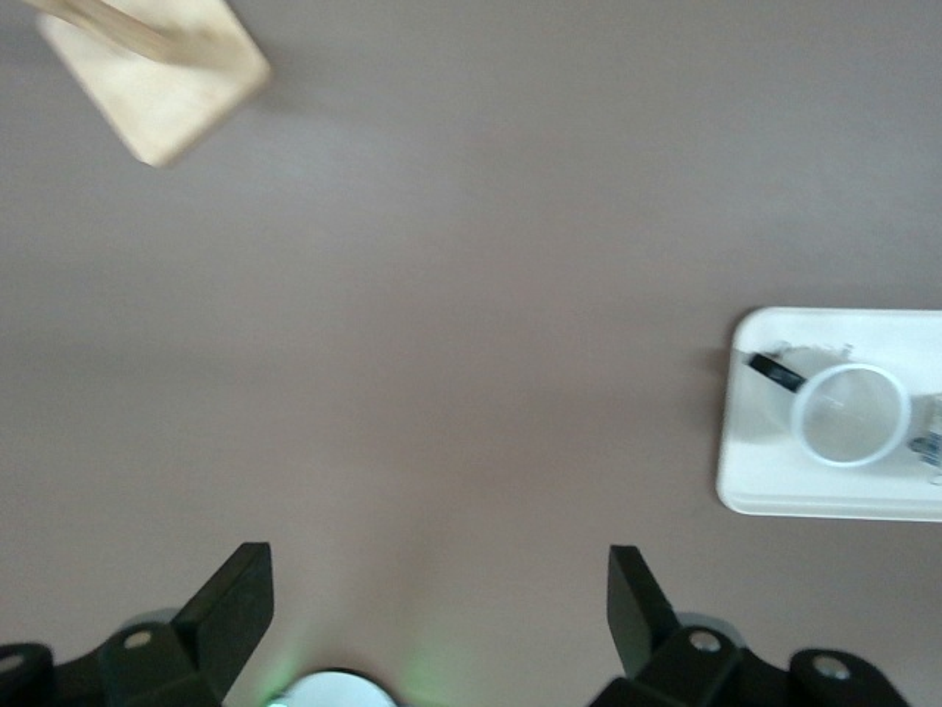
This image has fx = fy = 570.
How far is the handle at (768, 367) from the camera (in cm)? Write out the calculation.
Real span ≈ 4.9 cm
Opposite edges: (751, 357), (800, 386)
Apparent span = √((800 − 751)² + (386 − 357)²) = 57 px
Distance from the camera = focal length × real span / apparent span = 570 × 4.9 / 57 = 49.0 cm
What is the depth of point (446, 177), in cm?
55.6
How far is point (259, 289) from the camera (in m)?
0.594
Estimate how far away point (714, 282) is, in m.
0.560
